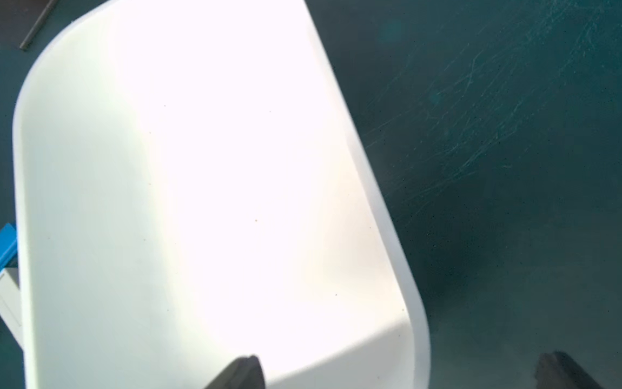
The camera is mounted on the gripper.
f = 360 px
depth at the surface at [366, 295]: 203 millimeters
larger camera distance the surface at [609, 230] or the surface at [185, 348]: The surface at [185, 348]
camera depth of the surface at [150, 287]: 246 millimeters
the surface at [476, 118] camera range: 202 millimeters
